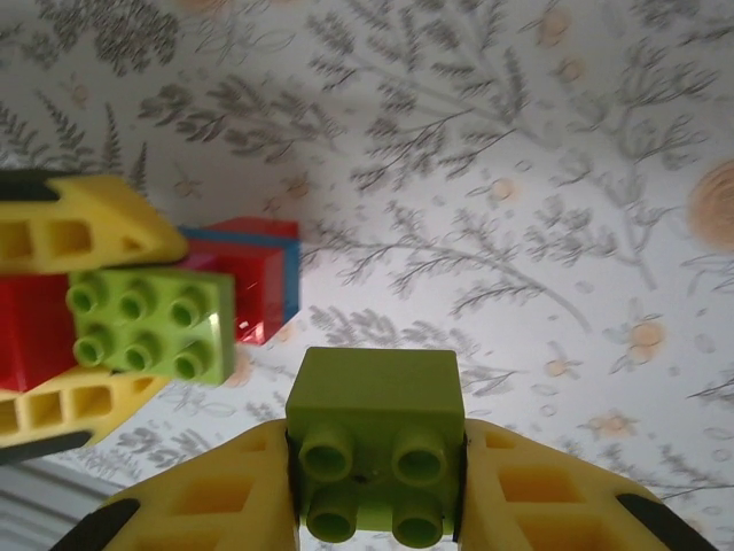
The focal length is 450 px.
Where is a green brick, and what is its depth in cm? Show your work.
Location: (375, 416)
Edge pixels: (292, 445), (463, 449)
Apparent size = √((463 − 292)² + (449 − 445)²) = 171 px
Physical size ≈ 3.1 cm
Depth = focal length × physical size / apparent size = 450 × 3.1 / 171 = 8.2 cm
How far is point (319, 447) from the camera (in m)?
0.079
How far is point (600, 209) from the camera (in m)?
0.194
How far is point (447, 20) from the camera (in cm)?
18.9
